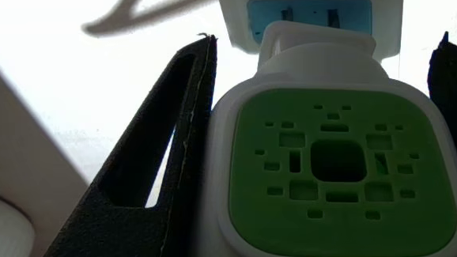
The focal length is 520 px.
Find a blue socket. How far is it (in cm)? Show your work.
Pixel: (310, 16)
Edges: (248, 21), (371, 11)
Apparent size = sqrt((371 - 248)^2 + (21 - 11)^2) = 123 px
True size: about 3.4 cm
Depth = focal length * true size / apparent size = 520 * 3.4 / 123 = 14.4 cm
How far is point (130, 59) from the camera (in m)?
0.205
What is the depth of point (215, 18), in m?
0.185
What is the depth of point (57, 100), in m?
0.232
